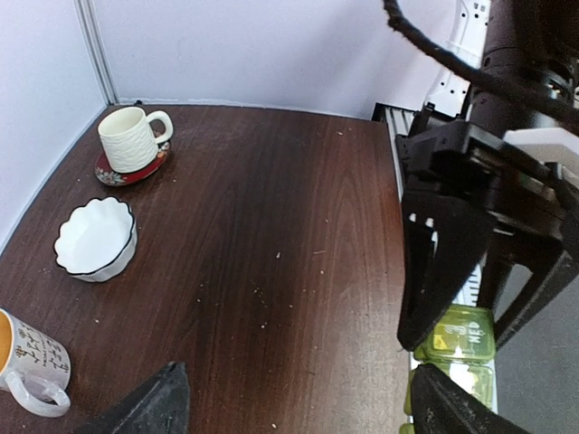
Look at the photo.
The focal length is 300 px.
What's the distance between the spot at pixel (111, 23) and the spot at pixel (241, 384), in cm? Number only. Answer: 80.8
At what distance from the camera does the spot at pixel (241, 384) appear, in cm? Number only. Answer: 31.3
Which object, the spot at pixel (103, 392) or the spot at pixel (112, 163), has more distance to the camera? Answer: spot at pixel (112, 163)
What is the direct line distance between the spot at pixel (103, 392) and the spot at pixel (364, 325), in cm? Number only. Answer: 34.2
